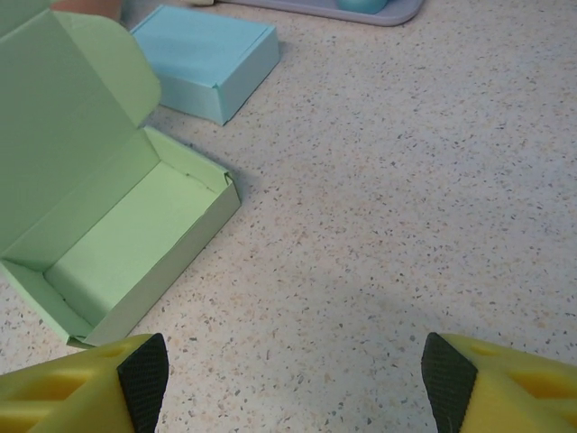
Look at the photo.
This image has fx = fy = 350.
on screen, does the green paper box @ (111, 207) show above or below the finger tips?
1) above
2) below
1

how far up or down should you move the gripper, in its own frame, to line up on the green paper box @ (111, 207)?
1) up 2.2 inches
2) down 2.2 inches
2

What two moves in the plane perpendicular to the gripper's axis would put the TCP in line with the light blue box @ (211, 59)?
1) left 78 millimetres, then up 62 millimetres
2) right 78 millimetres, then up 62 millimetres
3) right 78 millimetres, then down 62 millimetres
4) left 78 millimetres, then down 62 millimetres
1

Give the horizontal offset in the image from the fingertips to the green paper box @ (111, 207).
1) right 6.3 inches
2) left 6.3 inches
2

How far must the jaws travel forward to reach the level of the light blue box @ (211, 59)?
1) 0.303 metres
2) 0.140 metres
1

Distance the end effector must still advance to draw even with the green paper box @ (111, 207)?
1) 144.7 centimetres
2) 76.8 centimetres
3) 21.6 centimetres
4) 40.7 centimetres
3

